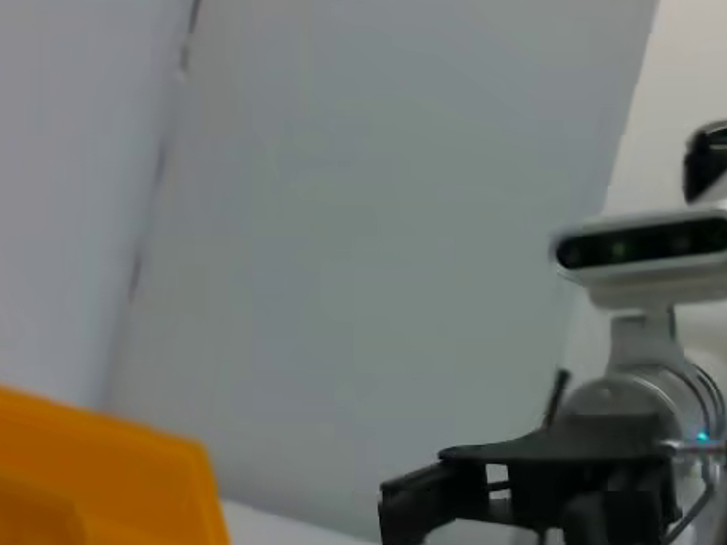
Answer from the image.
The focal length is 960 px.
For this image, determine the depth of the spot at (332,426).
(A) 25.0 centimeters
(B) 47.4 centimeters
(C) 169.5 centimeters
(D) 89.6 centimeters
D
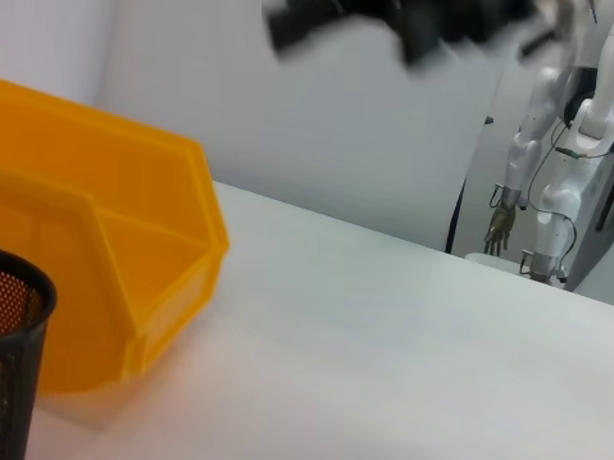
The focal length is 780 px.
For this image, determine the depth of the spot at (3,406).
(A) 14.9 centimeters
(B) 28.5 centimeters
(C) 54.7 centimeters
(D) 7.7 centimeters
B
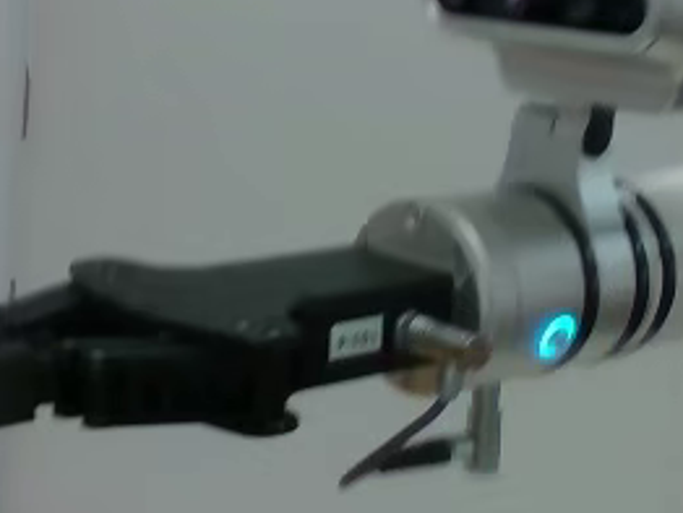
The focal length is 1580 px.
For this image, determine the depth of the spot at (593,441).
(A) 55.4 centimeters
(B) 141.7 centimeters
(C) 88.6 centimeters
C
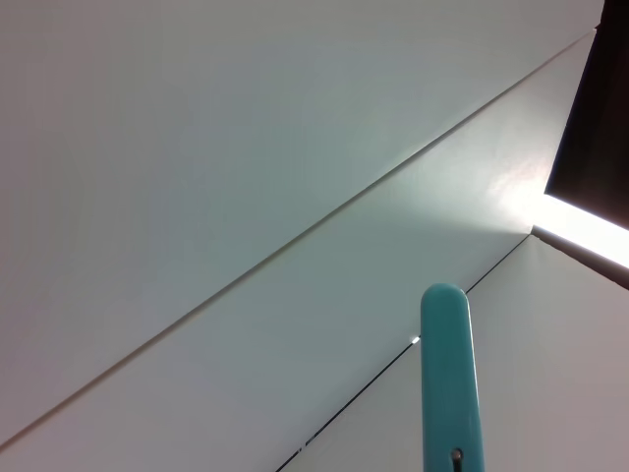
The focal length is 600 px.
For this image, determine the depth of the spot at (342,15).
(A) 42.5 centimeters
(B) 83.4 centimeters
A
